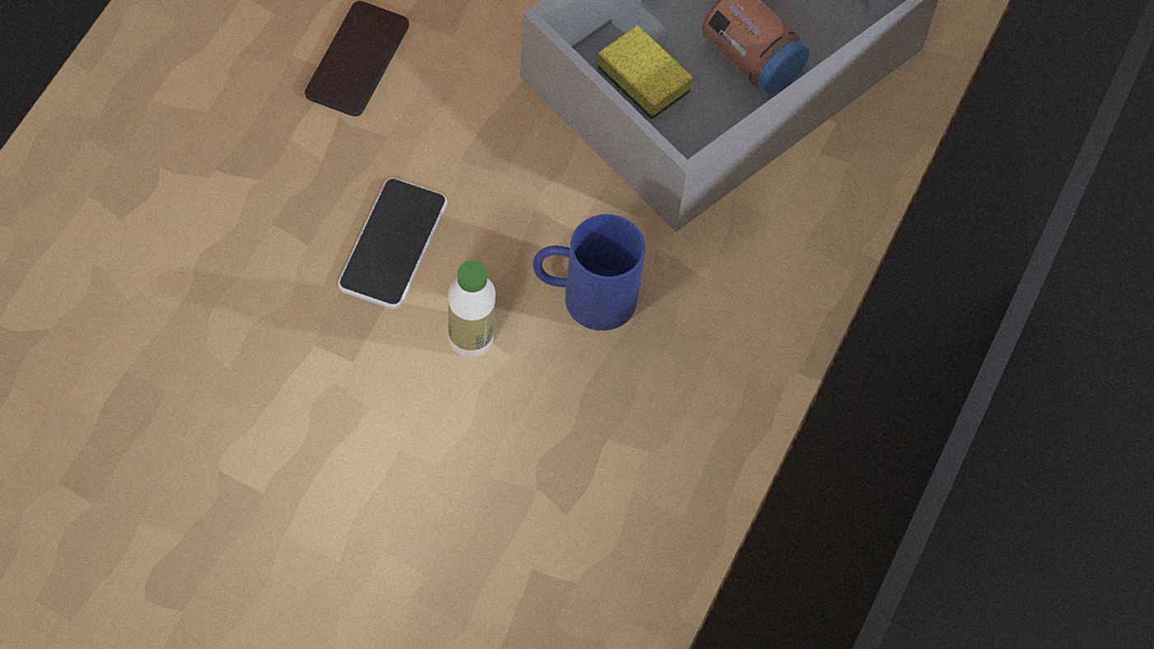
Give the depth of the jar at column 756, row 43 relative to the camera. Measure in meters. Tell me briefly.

2.51 m.

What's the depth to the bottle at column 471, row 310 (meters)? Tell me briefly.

2.30 m from the camera.

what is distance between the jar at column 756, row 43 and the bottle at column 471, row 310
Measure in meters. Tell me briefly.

They're about 0.47 m apart.

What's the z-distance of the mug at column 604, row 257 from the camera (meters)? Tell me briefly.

The mug at column 604, row 257 sits about 2.42 m away.

